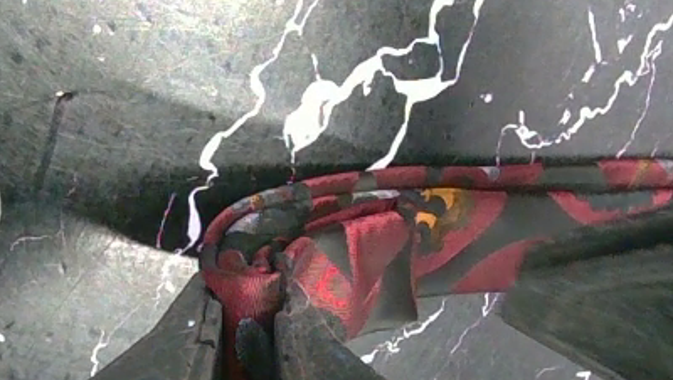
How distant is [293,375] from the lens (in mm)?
93

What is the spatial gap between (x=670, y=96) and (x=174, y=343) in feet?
0.698

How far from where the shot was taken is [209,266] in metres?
0.138

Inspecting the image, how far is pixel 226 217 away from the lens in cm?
15.6

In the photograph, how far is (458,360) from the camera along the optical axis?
252 millimetres

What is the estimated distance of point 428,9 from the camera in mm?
205

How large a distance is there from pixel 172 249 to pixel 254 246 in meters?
0.053

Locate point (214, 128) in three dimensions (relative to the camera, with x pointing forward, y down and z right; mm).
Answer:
(187, -16, -32)

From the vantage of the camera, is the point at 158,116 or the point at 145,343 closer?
the point at 145,343

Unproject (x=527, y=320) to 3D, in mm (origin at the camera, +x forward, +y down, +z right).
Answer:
(176, 31, 44)

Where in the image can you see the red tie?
[367, 242]

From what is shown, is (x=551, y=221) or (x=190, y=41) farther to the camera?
(x=551, y=221)

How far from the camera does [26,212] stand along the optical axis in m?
0.171

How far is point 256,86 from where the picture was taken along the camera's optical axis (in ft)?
0.618

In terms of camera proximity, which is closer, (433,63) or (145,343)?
(145,343)

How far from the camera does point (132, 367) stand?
9.2cm

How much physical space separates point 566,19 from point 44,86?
153mm

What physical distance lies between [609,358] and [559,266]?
0.076 feet
